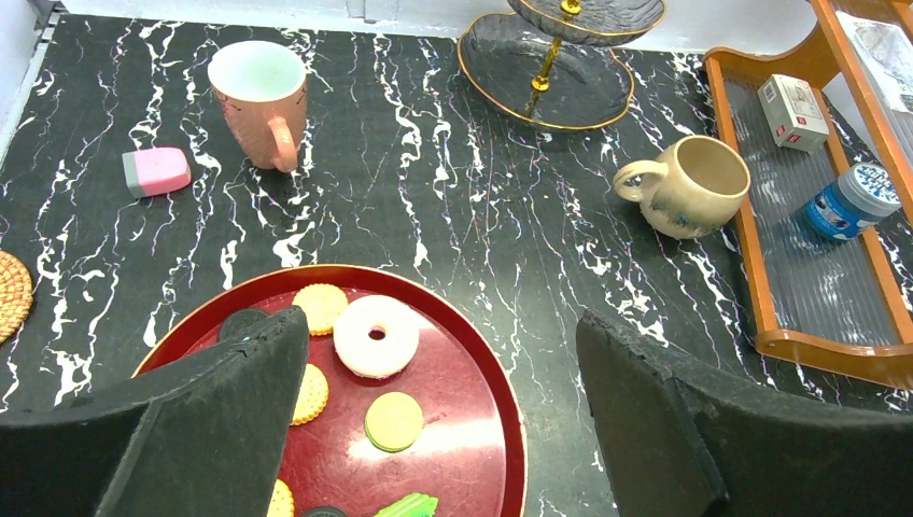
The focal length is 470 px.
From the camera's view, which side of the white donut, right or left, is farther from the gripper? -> left
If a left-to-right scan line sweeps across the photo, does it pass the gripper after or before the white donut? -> after
